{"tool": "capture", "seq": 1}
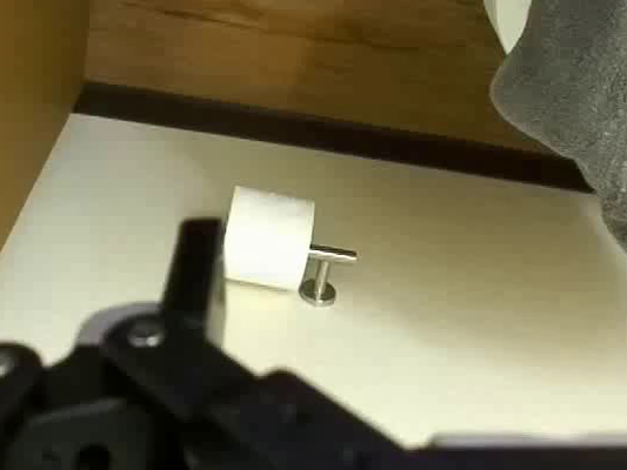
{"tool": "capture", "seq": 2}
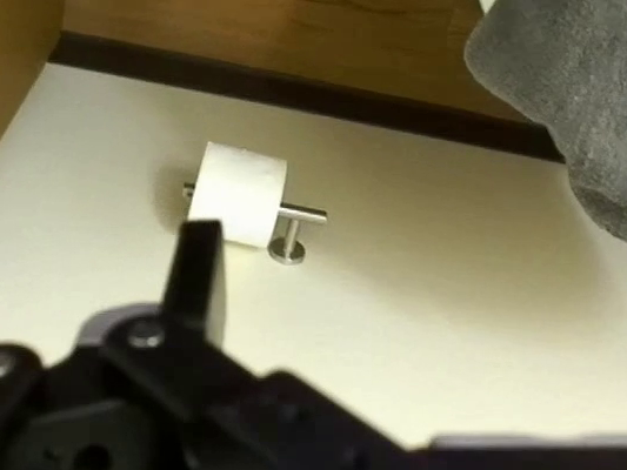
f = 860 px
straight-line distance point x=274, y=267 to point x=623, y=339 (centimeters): 49
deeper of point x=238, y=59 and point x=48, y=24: point x=238, y=59
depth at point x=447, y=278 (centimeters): 120
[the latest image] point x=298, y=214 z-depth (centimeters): 110
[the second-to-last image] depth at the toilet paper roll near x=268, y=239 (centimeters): 105
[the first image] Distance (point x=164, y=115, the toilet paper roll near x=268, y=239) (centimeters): 53
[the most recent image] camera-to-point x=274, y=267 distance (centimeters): 112
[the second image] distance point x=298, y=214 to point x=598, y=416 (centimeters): 44
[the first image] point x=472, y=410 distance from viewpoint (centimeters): 106
